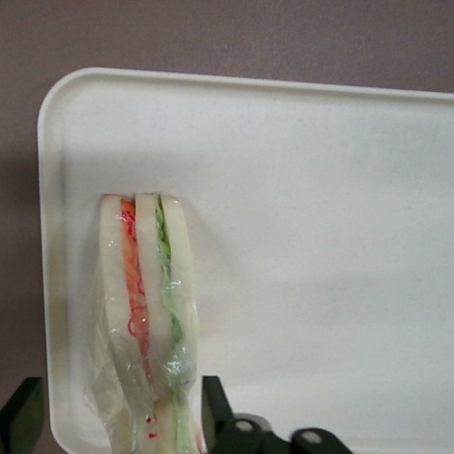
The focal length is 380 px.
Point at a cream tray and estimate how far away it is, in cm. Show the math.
Location: (331, 248)
Opposite edges: (260, 414), (269, 81)
Size in the image = √((269 − 260)² + (414 − 81)²) = 333 px
Real size ≈ 22.9 cm
Depth = focal length × real size ÷ size in the image = 380 × 22.9 ÷ 333 = 26.1 cm
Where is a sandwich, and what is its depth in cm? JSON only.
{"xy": [147, 296], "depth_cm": 19.4}
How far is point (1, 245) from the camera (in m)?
0.246
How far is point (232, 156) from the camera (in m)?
0.232
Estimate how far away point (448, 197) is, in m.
0.243
